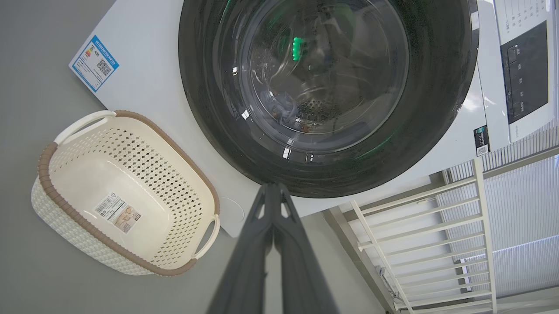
The white railing at pixel x=419, y=235 appears at a camera distance of one thousand five hundred thirty-one millimetres.
The clothes at pixel x=280, y=109 appears at a camera distance of four hundred twenty-nine millimetres.
The spot at x=379, y=143 appears at a camera distance of three hundred seventy-three millimetres.
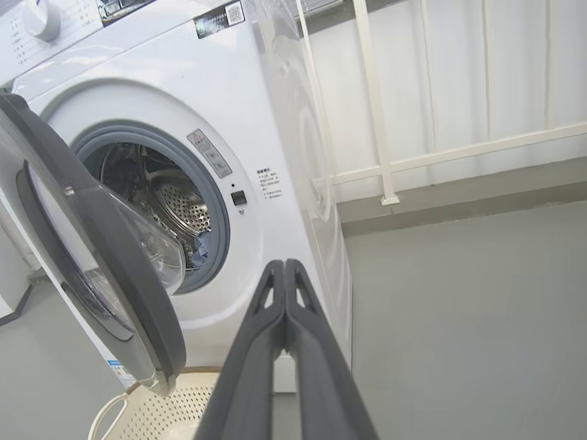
The white railing at pixel x=379, y=122 appears at a camera distance of one thousand ninety-two millimetres.
The spot at x=313, y=214 appears at a camera distance of five hundred fifteen millimetres.
The spot at x=526, y=240 appears at a camera distance of nine hundred twenty-seven millimetres.
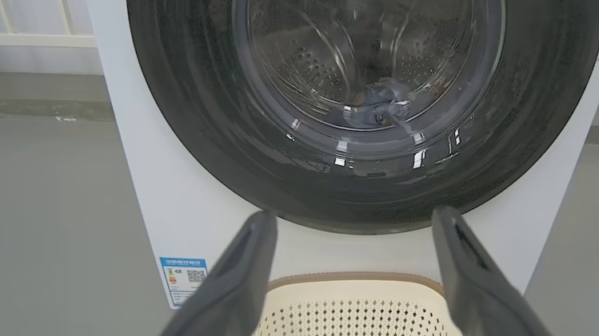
The spot at x=224, y=210 appears at a camera distance of five hundred twenty-nine millimetres.
The spot at x=276, y=292 appears at a camera distance of five hundred thirty-six millimetres.
The door at pixel x=352, y=220 appears at a camera distance of four hundred seventy-five millimetres.
